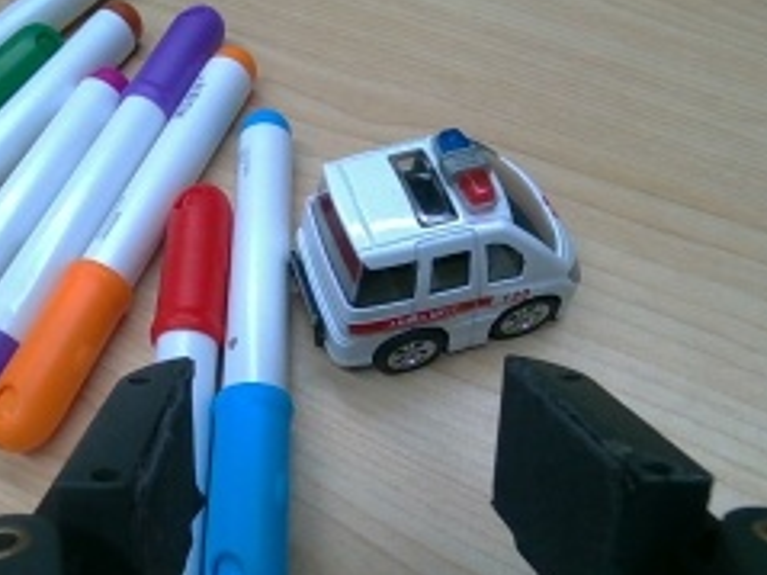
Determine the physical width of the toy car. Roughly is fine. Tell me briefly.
Edge to edge, the toy car spans 0.06 m.
